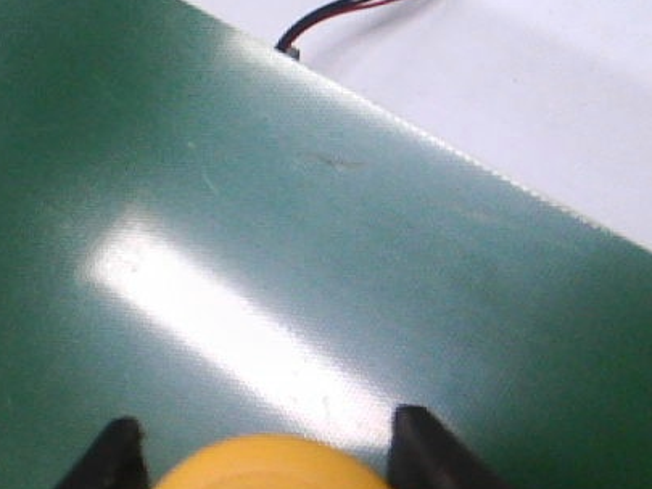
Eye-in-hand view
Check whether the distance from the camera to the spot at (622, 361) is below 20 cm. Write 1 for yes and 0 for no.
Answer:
1
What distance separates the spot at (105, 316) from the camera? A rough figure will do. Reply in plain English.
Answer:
Estimated at 18 cm.
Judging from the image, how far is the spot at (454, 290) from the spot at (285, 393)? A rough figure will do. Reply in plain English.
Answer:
Close to 4 cm.
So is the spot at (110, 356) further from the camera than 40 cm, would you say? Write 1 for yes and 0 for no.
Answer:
0
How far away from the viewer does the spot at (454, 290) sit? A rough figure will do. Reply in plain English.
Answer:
About 17 cm from the camera.
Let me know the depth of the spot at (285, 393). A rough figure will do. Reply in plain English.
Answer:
About 17 cm from the camera.
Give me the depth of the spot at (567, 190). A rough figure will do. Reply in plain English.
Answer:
That's 25 cm.
